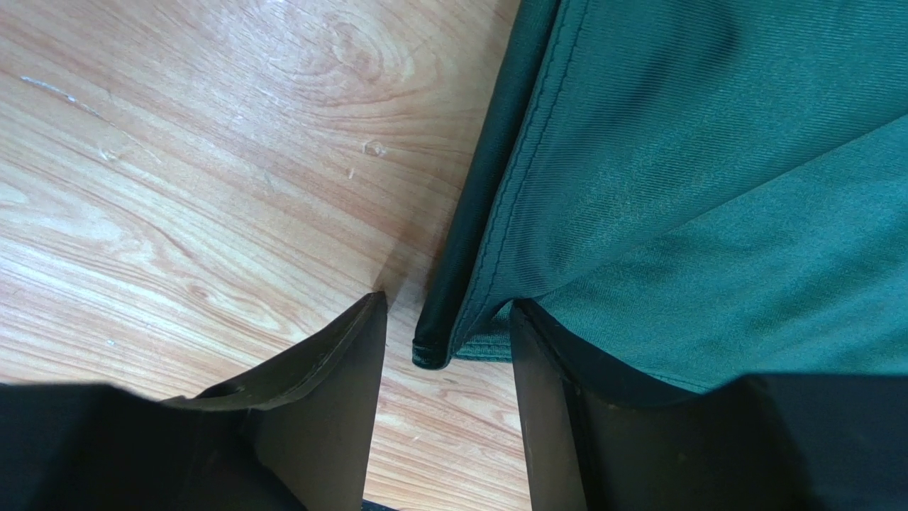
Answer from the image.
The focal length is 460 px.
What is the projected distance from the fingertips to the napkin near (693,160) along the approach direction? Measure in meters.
0.017 meters.
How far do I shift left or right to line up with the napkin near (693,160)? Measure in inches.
2.7 inches to the right to line up with the napkin near (693,160).
